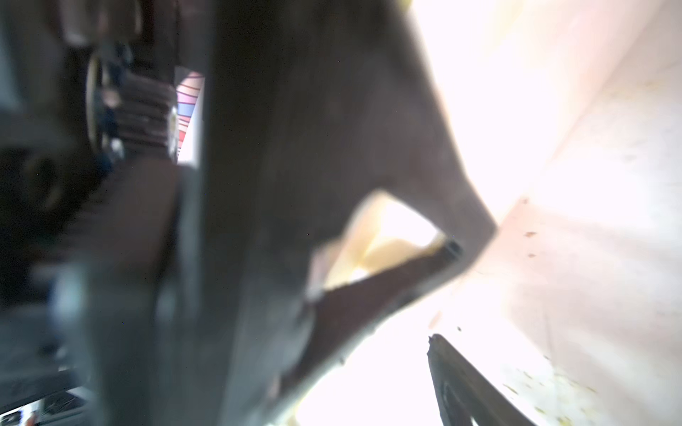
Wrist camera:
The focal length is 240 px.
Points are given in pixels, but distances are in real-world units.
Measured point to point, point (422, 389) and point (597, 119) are 15.9 cm apart.
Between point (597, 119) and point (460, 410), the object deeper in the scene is point (597, 119).
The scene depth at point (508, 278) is 12.5 cm.
